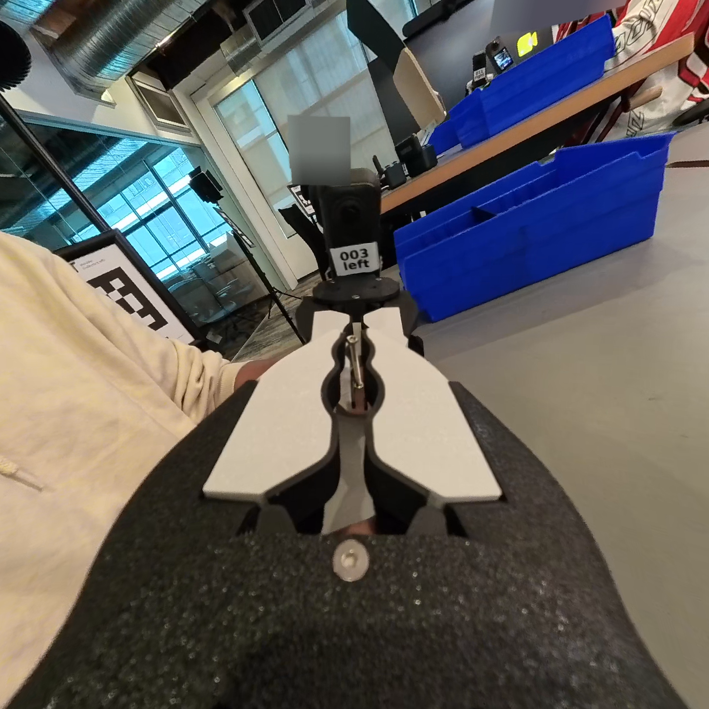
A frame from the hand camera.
<question>Depth of the cream sleeve located at (96, 364) from the viewer?</question>
<answer>About 0.31 meters from the camera.</answer>
<question>Depth of pixel (119, 57) from the viewer?</question>
<answer>About 2.62 meters from the camera.</answer>
<question>Depth of the blue bin located at (537, 237) from the viewer?</question>
<answer>About 0.34 meters from the camera.</answer>
<question>Depth of pixel (691, 342) from the viewer?</question>
<answer>About 0.22 meters from the camera.</answer>
<question>Depth of the grey table located at (575, 383) from the viewer?</question>
<answer>About 0.23 meters from the camera.</answer>
